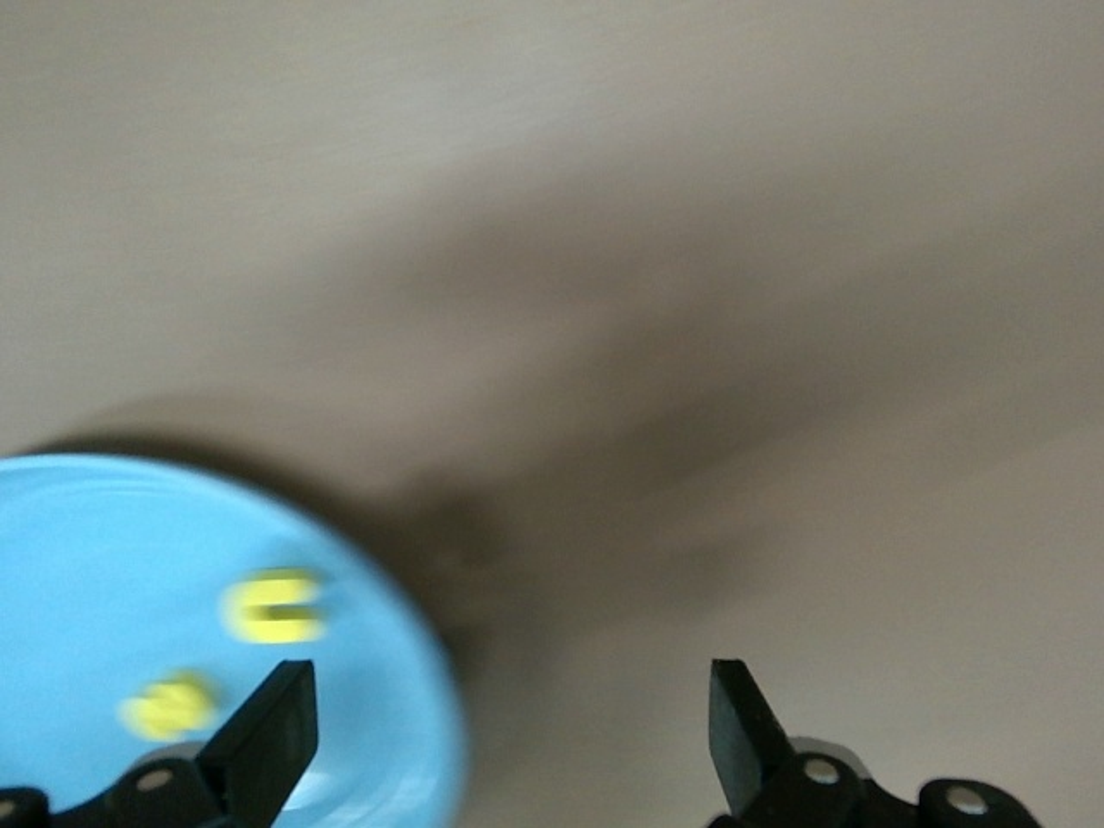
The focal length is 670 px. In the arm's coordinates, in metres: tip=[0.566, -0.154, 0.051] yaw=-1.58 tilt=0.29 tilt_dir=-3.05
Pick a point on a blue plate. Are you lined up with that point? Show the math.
Blue plate: pixel (163, 582)
Spot straight below the gripper: (519, 551)
Error right in the image ≈ -0.111 m
Error up in the image ≈ -0.002 m
Image right, in the arm's axes = (cos(yaw), sin(yaw)) = (cos(-1.58), sin(-1.58)) = (-0.009, -1.000)
Image up, in the arm's axes = (-sin(yaw), cos(yaw)) = (1.000, -0.009)
Move = error right × image right + error up × image up = -0.111 × (-0.009, -1.000) + (-0.002) × (1.000, -0.009) = (-0.001, 0.111) m
New position = tip + move = (0.566, -0.154) + (-0.001, 0.111) = (0.565, -0.043) m
Distance to move = √((-0.001)² + 0.111²) = 0.111 m
Lined up (within 0.02 m)? 0.111 ≥ 0.02, so no
